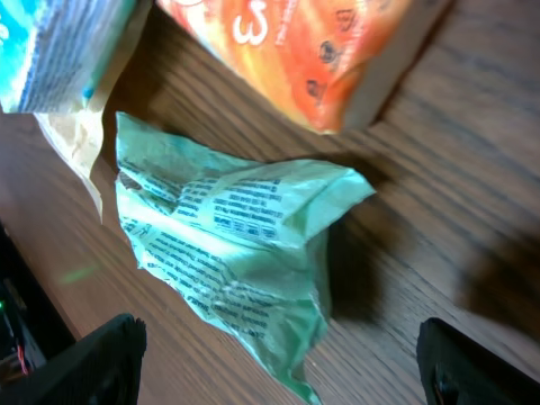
Operator: If the teal packet near x=227, y=217 is dragged toward the small teal pack near x=52, y=37, which side of the teal packet near x=227, y=217 trails, right or left?
Robot: right
Operator: If y increases upward from the bottom of the image, is the y of the small teal pack near x=52, y=37 minus the y of the teal packet near x=227, y=217 negative or positive?
Robot: positive
Operator: To push the teal packet near x=227, y=217 away from the small teal pack near x=52, y=37, which side of the teal packet near x=227, y=217 does my hand go on, right or left, from the camera's view?
Robot: left
Operator: Rotate this image 180 degrees: would the small teal pack near x=52, y=37 then appear higher than the teal packet near x=227, y=217?
Robot: no
